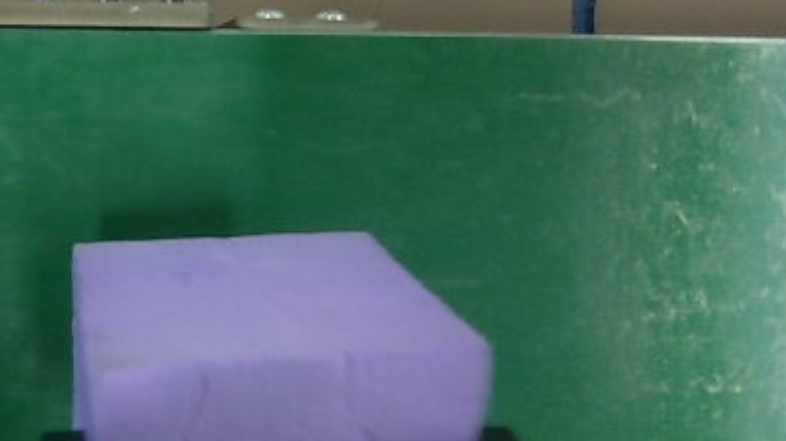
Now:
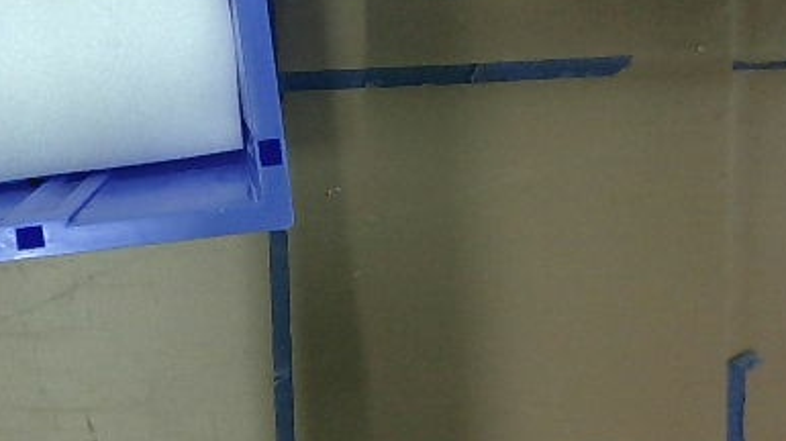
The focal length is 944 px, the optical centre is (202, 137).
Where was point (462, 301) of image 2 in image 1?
out of view
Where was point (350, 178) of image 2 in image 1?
out of view
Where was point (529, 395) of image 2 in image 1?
out of view
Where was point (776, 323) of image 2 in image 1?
out of view
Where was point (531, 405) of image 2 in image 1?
out of view
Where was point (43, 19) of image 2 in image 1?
out of view
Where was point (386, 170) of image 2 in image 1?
out of view
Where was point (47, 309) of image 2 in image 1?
out of view
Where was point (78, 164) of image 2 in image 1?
out of view
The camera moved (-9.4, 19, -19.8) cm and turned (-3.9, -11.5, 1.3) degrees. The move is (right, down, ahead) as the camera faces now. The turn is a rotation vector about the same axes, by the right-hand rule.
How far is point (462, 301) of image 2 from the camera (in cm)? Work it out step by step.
Match in image 1: out of view, so can't triangulate
Estimated depth ≈ 49.9 cm
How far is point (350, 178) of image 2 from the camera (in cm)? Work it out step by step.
Match in image 1: out of view, so can't triangulate
Estimated depth ≈ 49.5 cm
